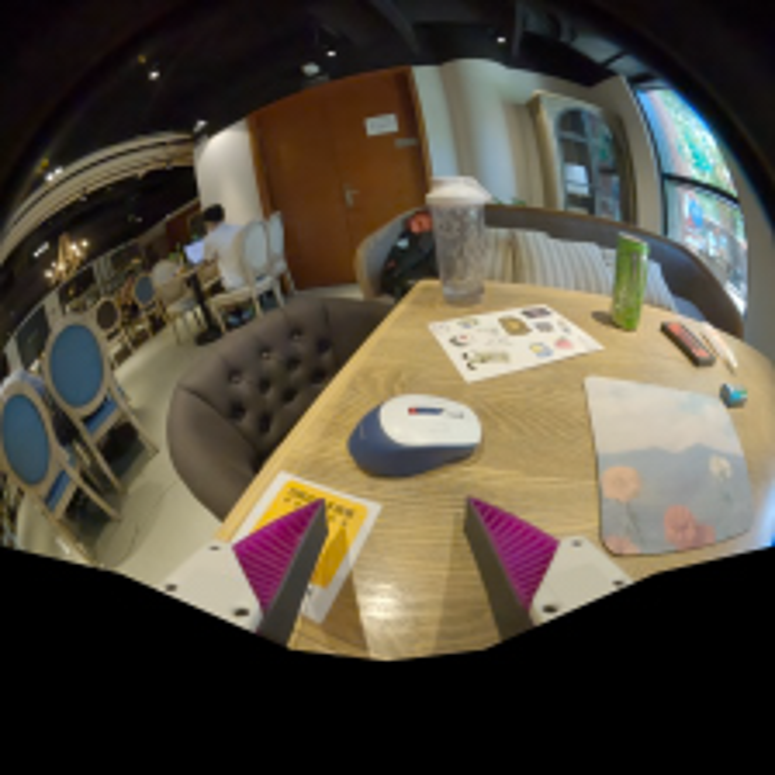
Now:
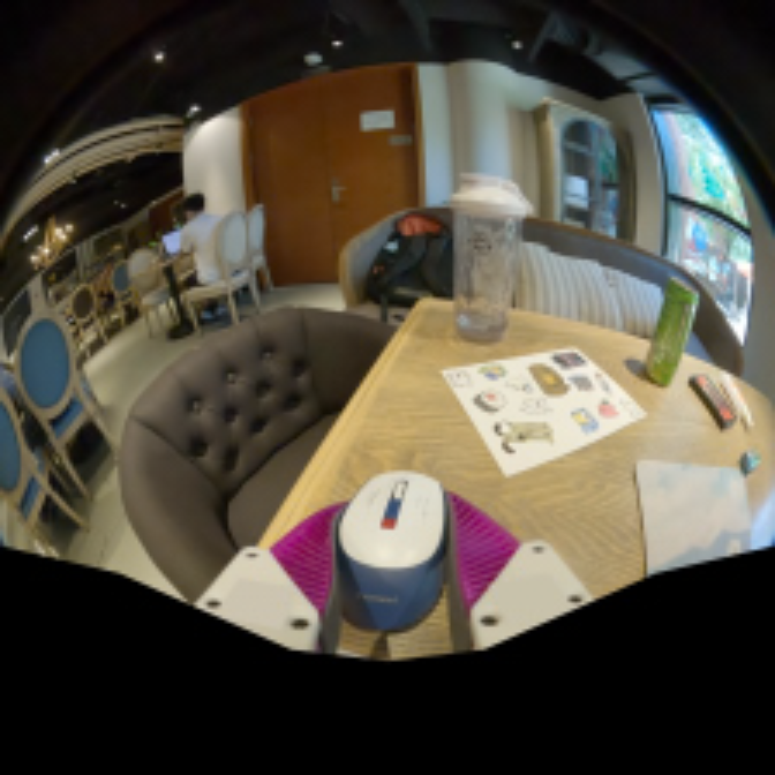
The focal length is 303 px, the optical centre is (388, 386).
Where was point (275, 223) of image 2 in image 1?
[293, 229]
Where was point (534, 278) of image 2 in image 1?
[533, 262]
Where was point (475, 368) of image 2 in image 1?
[455, 321]
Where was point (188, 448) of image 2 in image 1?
[229, 412]
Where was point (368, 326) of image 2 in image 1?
[381, 309]
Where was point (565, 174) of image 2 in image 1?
[564, 164]
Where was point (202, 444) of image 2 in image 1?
[241, 409]
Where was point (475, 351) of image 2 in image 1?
[457, 311]
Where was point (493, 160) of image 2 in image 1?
[495, 156]
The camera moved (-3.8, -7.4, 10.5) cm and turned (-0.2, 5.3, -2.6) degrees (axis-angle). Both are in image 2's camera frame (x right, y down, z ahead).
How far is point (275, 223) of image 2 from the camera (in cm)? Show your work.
In image 1: (293, 229)
Lens distortion: too large to triangulate
Depth by eye: about 275.3 cm
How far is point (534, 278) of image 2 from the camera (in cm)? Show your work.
In image 1: (533, 262)
Lens distortion: too large to triangulate
Depth by eye: about 96.2 cm
